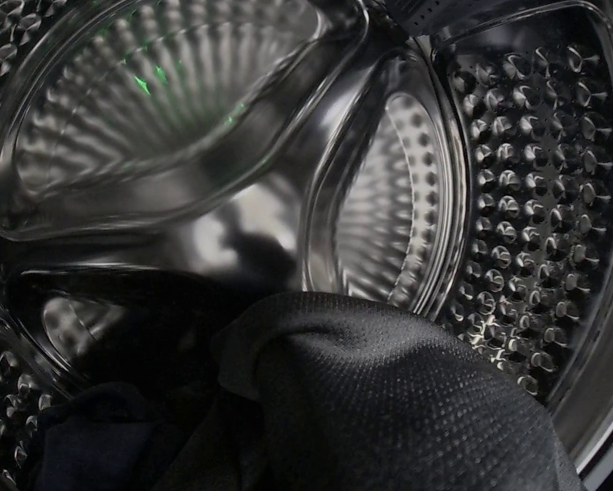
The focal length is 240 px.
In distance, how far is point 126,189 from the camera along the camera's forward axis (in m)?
0.147

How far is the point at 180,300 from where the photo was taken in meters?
0.171

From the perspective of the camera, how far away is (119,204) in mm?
146

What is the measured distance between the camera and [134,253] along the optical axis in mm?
153

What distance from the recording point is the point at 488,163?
0.620 feet

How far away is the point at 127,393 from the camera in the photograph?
0.137 meters

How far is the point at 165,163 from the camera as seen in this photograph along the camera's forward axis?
0.491ft

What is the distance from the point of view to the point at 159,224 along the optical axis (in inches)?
6.08

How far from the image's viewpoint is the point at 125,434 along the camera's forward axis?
0.318 ft
